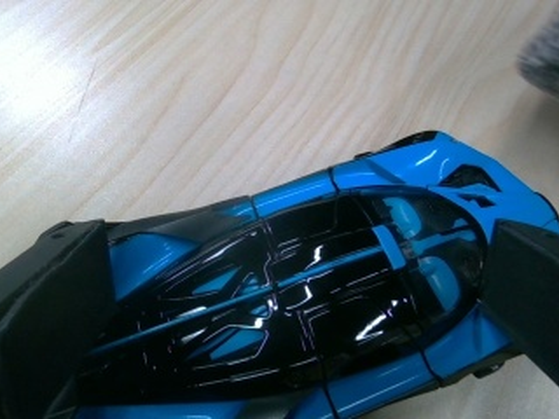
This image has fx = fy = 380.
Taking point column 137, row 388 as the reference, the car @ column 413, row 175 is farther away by 3.9 cm.
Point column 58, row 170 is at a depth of 13.9 cm.
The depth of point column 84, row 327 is 7.0 cm.
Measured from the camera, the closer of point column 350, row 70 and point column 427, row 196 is point column 427, row 196.
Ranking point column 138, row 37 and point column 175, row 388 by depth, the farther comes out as point column 138, row 37.
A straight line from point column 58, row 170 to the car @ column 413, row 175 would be 12.6 cm long.
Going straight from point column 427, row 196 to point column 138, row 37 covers 14.8 cm.
